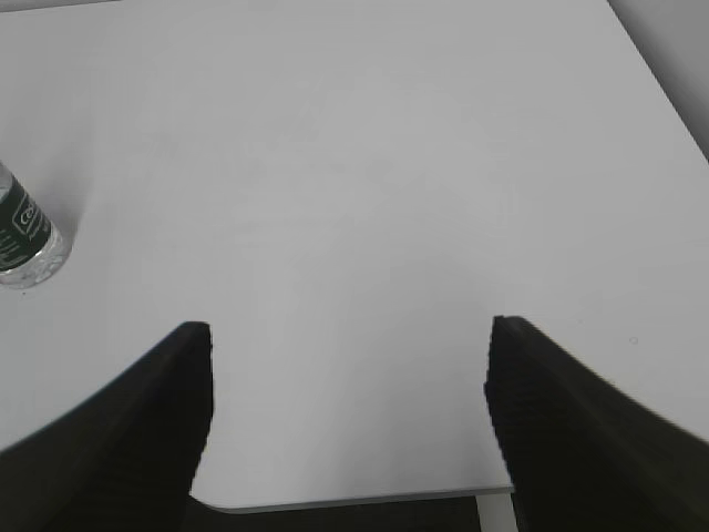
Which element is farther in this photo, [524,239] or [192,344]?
[524,239]

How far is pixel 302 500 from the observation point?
31.8 centimetres

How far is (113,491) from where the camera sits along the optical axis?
74 mm

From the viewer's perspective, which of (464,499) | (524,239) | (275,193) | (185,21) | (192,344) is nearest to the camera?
(192,344)

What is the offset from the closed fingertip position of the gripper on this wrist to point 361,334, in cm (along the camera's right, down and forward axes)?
(0.4, 3.6, 25.7)

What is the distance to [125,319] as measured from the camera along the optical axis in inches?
15.59

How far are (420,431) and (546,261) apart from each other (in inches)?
6.35

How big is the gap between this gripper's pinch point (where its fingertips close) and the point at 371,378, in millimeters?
246

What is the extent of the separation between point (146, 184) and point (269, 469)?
0.890 feet

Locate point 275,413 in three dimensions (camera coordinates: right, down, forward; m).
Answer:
(-0.052, 0.108, 0.349)

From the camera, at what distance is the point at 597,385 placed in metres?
0.089

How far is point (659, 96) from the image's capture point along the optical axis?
505 millimetres

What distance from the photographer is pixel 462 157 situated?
47.3 cm

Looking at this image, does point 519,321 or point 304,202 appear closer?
point 519,321

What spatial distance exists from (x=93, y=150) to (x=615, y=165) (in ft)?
1.514

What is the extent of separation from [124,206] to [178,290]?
0.105 m

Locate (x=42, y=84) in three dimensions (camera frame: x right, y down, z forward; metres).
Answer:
(-0.324, -0.166, 0.566)

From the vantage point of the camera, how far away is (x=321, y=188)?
18.16 inches

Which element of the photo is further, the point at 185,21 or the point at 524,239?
the point at 185,21

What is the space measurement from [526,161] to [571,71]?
13.5 centimetres

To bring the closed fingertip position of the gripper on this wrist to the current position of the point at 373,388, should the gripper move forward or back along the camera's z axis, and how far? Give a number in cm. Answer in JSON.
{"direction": "forward", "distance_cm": 23.4}

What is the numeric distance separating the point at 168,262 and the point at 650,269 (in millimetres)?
361

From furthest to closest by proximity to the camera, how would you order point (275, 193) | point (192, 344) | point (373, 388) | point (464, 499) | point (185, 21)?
point (185, 21) > point (275, 193) > point (373, 388) > point (464, 499) > point (192, 344)

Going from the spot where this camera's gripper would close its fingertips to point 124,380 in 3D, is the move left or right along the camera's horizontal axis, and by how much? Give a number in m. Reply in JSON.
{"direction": "left", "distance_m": 0.038}

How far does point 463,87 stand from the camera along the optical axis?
529 mm

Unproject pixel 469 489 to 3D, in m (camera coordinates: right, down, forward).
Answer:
(0.065, 0.141, 0.317)

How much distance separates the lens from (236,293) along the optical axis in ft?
1.326
